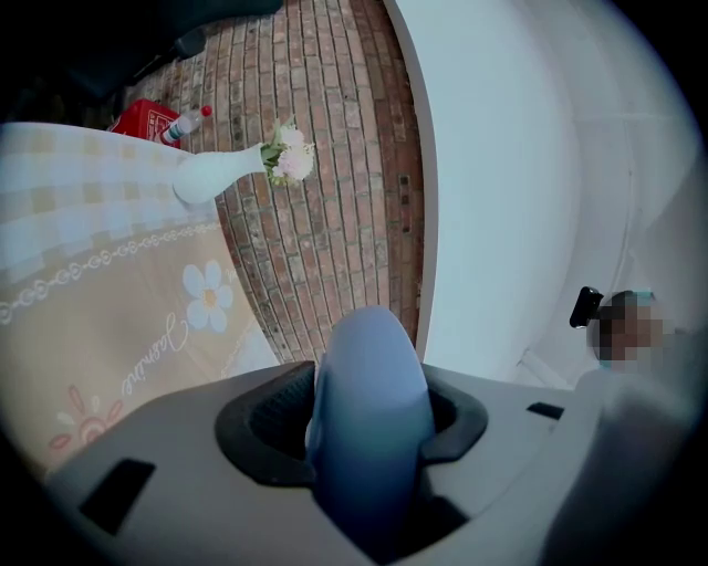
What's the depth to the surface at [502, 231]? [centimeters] 56.3 centimeters
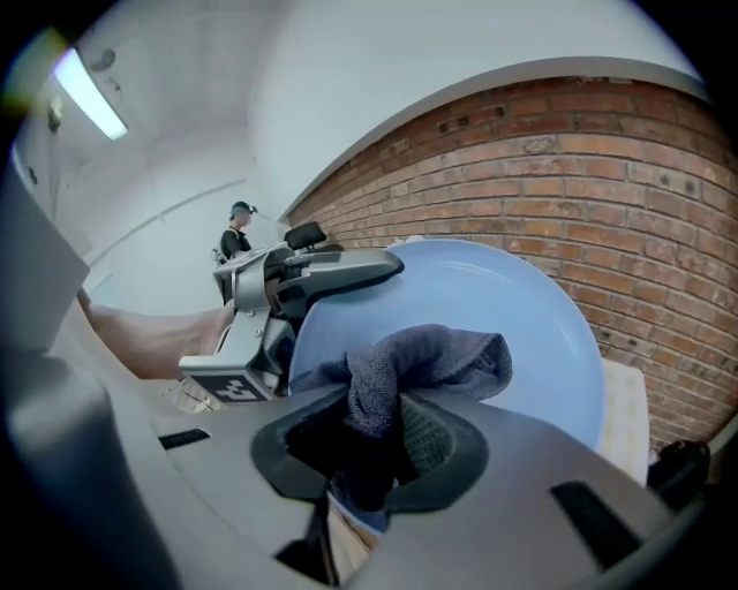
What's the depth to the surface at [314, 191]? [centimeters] 138.3 centimeters
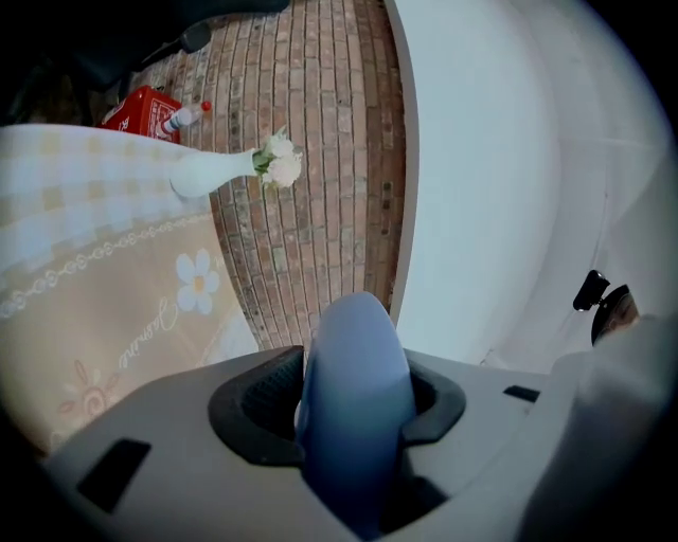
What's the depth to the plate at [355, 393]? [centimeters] 6.2 centimeters
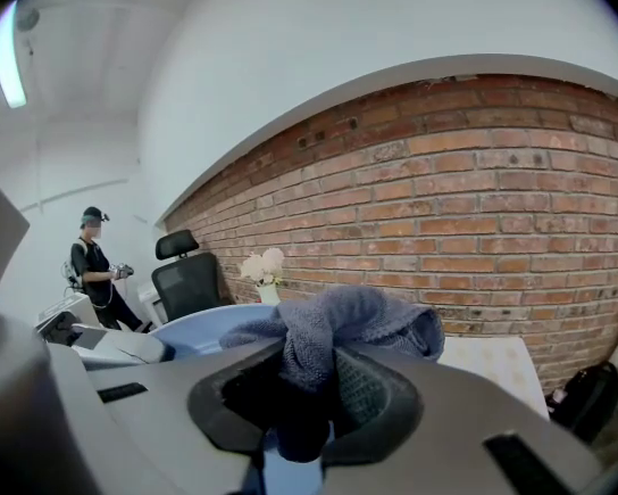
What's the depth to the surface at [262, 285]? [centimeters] 46.8 centimeters
